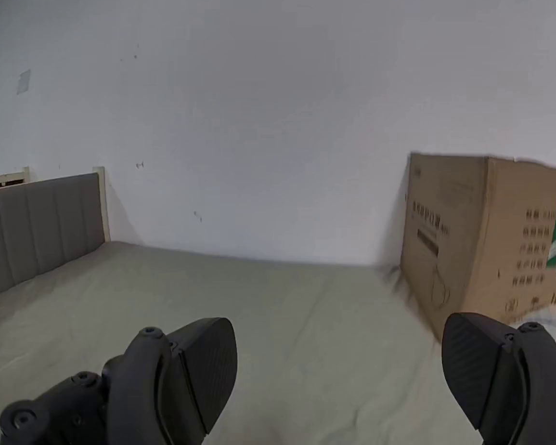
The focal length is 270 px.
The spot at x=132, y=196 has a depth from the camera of 51.4in.
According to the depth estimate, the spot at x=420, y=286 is 32.4in from the camera.
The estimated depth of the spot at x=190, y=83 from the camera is 43.8in.
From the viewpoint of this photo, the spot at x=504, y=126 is 34.6in away.
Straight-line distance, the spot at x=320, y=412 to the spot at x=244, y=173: 37.0in.
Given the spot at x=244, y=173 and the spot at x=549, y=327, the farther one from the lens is the spot at x=244, y=173.
